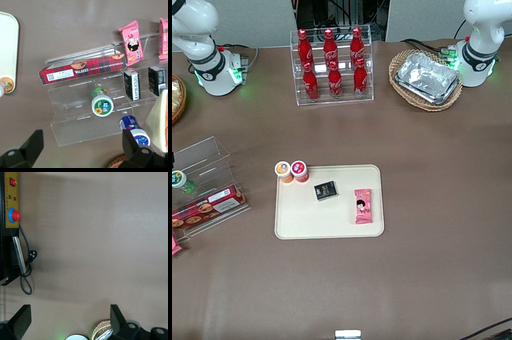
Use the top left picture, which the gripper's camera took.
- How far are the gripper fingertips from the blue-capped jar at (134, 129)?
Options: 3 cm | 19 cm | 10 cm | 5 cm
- 19 cm
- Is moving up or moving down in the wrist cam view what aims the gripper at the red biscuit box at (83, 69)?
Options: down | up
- up
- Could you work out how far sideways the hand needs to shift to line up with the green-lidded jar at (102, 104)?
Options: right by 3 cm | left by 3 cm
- right by 3 cm
